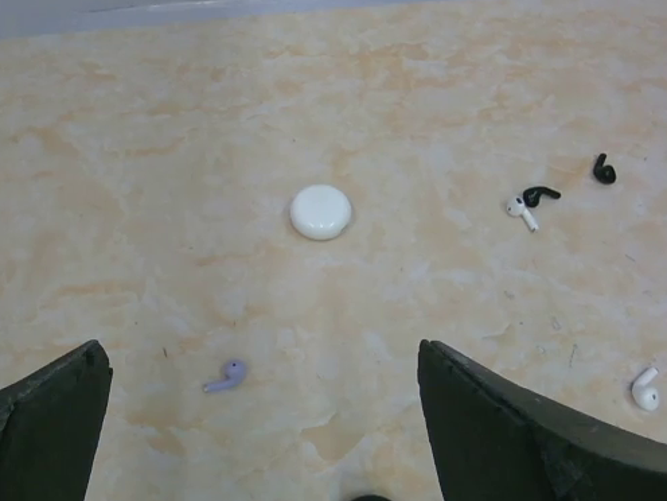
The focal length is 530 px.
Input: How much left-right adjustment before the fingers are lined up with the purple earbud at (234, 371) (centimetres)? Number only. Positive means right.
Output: -2.1
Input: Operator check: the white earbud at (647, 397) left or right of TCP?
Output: right
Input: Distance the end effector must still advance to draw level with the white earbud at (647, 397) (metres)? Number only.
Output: 0.089
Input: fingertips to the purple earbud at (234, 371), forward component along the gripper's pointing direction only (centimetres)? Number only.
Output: 11.5
